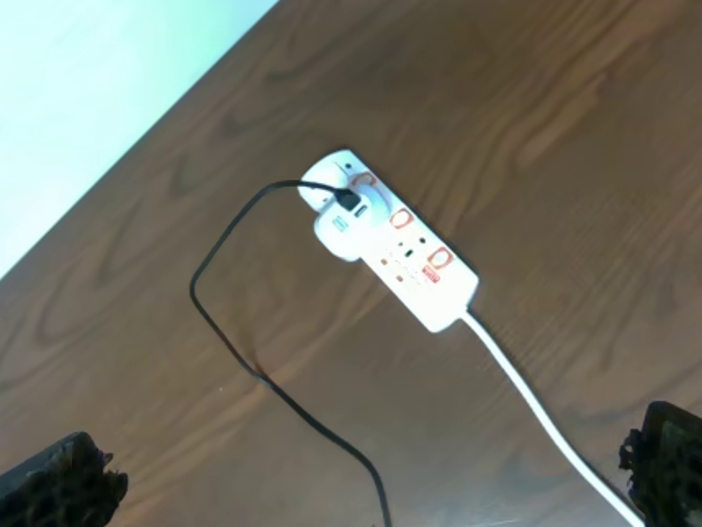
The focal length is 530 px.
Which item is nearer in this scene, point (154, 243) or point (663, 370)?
point (663, 370)

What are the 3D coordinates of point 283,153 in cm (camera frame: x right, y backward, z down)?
(-7.3, -58.4, -12.1)

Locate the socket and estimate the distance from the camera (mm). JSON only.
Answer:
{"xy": [411, 265], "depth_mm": 489}

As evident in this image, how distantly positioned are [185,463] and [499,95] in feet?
1.607

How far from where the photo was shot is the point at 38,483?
0.078 meters

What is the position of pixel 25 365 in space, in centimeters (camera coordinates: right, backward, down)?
(-38.8, -62.9, 12.2)

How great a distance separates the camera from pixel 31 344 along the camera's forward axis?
2.075ft

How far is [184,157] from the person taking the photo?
62.2cm

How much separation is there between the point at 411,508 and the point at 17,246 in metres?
0.549

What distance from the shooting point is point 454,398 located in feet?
1.576

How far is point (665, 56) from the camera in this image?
48.6 cm

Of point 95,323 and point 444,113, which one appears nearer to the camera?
point 444,113

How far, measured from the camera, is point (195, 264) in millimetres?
589

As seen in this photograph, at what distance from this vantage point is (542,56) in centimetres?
52.1

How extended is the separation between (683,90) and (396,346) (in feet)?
1.143

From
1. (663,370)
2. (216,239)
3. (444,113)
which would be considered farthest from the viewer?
(216,239)

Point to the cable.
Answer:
(301, 411)

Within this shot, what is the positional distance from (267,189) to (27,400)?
0.379 meters

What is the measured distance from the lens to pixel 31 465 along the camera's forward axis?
80mm
